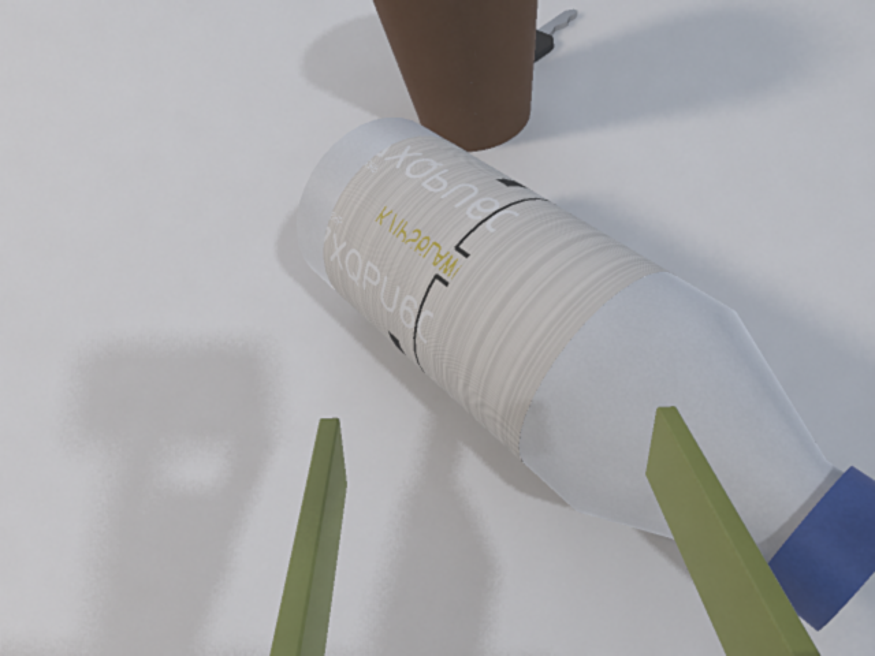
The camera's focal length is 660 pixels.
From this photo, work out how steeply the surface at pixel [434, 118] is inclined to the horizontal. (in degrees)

82 degrees

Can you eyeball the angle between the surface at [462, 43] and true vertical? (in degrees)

7 degrees

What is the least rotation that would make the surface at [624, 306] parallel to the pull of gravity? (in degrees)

88 degrees

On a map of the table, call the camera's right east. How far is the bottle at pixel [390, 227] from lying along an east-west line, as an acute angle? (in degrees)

50 degrees

